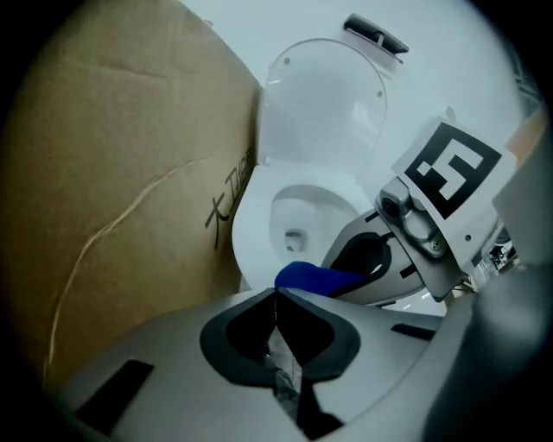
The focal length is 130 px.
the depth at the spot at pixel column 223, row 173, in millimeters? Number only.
200
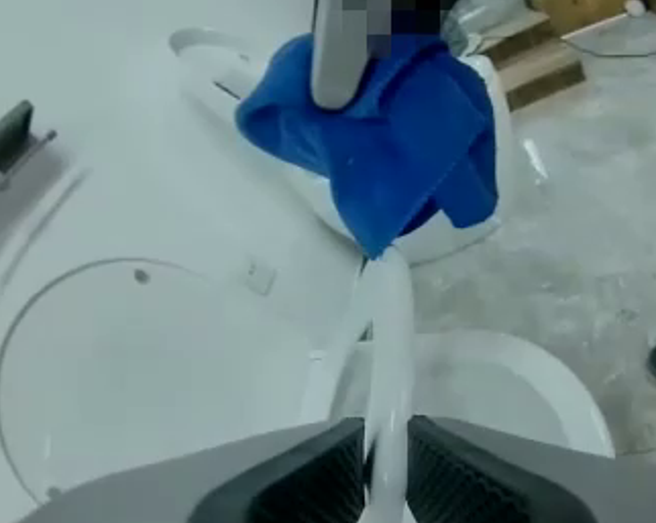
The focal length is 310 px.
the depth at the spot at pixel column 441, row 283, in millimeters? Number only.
928
